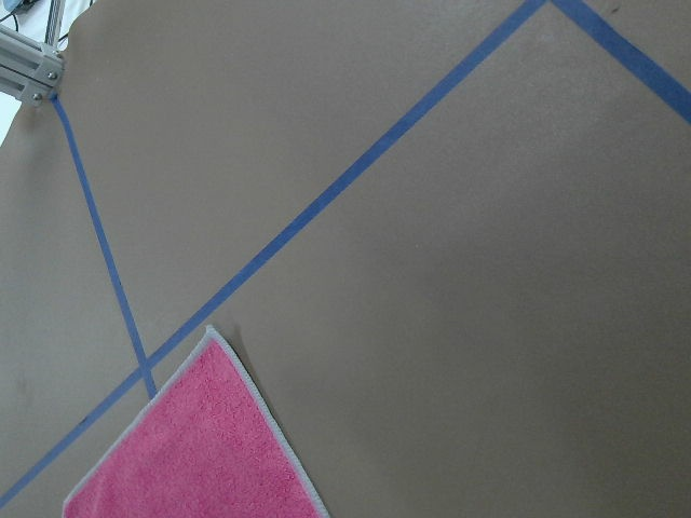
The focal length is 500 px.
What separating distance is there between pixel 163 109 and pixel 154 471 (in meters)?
0.311

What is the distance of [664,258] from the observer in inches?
9.02

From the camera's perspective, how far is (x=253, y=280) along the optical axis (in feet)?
1.197

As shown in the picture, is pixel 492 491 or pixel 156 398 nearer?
pixel 492 491

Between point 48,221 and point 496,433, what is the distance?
19.95 inches

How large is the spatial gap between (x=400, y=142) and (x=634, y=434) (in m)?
0.202

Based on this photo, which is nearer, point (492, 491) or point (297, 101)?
point (492, 491)

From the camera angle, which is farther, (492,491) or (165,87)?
(165,87)

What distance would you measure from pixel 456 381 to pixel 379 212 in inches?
4.44

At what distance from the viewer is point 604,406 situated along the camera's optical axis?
0.233 m

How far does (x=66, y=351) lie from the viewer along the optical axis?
0.481 meters

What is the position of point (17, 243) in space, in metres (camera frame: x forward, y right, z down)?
(0.568, -0.375, -0.016)

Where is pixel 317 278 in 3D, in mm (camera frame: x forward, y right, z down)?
(334, -19, 15)

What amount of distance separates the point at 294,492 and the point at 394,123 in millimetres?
243

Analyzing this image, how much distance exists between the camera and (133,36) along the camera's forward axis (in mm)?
505

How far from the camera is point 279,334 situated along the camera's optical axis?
34.4 centimetres

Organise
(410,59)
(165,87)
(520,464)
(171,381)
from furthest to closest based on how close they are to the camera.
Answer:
1. (165,87)
2. (171,381)
3. (410,59)
4. (520,464)

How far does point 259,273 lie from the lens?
36.2 centimetres

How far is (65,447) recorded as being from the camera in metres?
0.458

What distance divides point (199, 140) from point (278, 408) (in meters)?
0.233

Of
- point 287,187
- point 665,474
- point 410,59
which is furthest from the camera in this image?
point 287,187

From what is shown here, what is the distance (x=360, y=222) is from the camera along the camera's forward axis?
0.322 m

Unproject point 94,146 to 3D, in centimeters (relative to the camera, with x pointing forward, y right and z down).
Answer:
(51.2, -25.9, -11.4)
